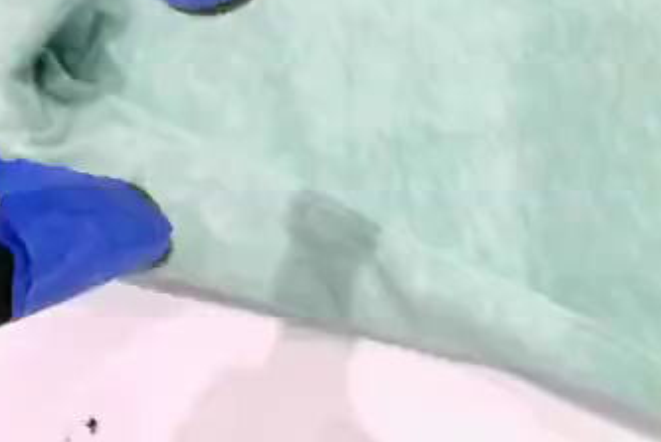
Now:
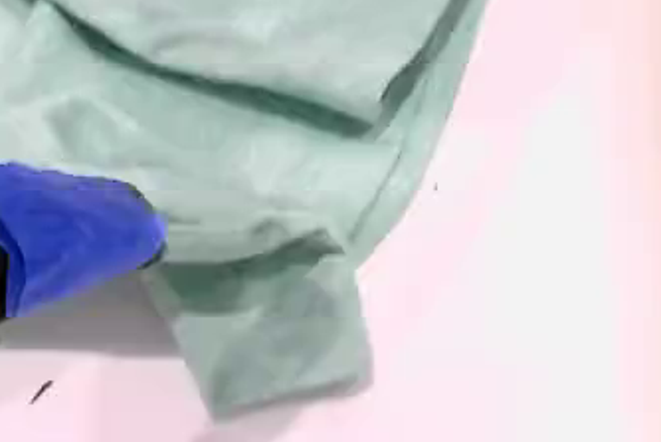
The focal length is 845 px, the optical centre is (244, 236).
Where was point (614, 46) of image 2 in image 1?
out of view
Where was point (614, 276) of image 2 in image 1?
out of view
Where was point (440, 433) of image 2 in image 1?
out of view
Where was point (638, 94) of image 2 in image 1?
out of view
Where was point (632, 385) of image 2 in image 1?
out of view
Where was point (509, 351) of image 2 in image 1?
out of view
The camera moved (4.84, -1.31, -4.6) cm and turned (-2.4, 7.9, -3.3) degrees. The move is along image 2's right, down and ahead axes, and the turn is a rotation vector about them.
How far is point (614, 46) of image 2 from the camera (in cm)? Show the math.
Same point in image 1: out of view, so can't triangulate
Estimated depth ≈ 19.7 cm
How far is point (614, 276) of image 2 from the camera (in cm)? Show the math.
Same point in image 1: out of view, so can't triangulate
Estimated depth ≈ 18.2 cm
